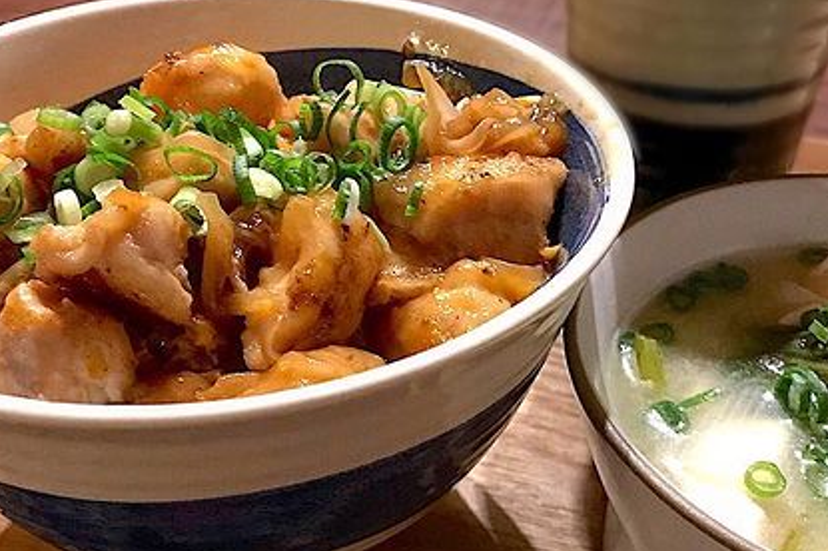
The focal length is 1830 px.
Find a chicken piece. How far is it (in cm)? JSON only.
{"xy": [475, 206], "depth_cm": 32.5}
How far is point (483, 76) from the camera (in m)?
0.356
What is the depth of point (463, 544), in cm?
35.0
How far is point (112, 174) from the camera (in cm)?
31.6
